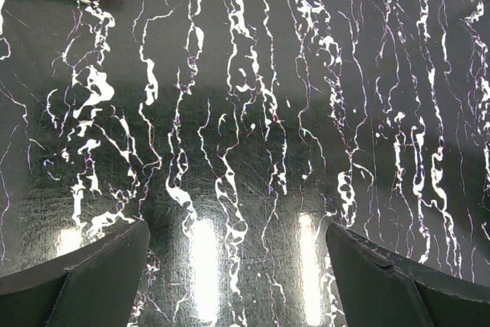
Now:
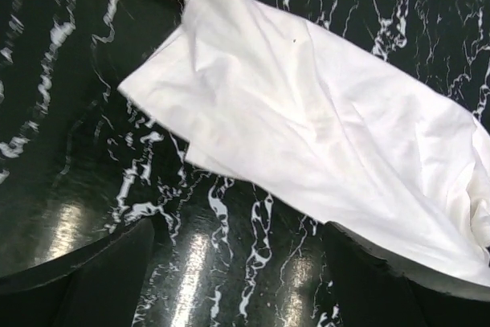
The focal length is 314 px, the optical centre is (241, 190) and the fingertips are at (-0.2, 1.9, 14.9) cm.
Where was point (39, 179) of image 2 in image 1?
out of view
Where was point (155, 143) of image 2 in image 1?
[94, 150]
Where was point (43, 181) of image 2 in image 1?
out of view
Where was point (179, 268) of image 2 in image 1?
[158, 267]
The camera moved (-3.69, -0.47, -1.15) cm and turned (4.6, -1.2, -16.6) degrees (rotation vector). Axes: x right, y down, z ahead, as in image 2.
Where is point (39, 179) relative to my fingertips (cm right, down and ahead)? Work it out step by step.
Same point in image 1: out of view, so can't triangulate
Depth ≈ 29.6 cm
Right of the camera ≈ -19.2 cm
Down from the camera ≈ -1.0 cm
Offset = (right, down, depth) - fingertips = (-19.2, -1.0, 29.6) - (-0.2, 1.9, 14.9) = (-19.0, -2.9, 14.7) cm
Is that point where the fingertips would close? no
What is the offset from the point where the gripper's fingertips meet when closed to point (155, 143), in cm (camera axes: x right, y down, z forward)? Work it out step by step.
Same point in image 1: (94, 150)
Lens distortion: small
With the camera's turn undone = (94, 150) rotated by (-4.6, 1.2, 16.6) degrees = (117, 137)
Shift in x = 117 - 155 = -38 px
Pixels from centre = 117 - 241 = -124 px
Depth = (focal length × move right - pixels from centre × move ahead) / shift = (314 × (-3.69) - (-124) × (-1.15)) / (-38) = (-1158.66 - 142.6) / (-38) = -1301.26 / (-38) = 34.2 cm
Right of the camera = (x - centre x) × depth / focal length = (155 - 241) × 34.2 / 314 = -9.4 cm
Down from the camera = (y - centre y) × depth / focal length = (143 - 190) × 34.2 / 314 = -5.1 cm
Offset = (right, down, depth) - fingertips = (-9.4, -5.1, 34.2) - (-0.2, 1.9, 14.9) = (-9.2, -7.0, 19.3) cm
Is that point where the fingertips would close? no
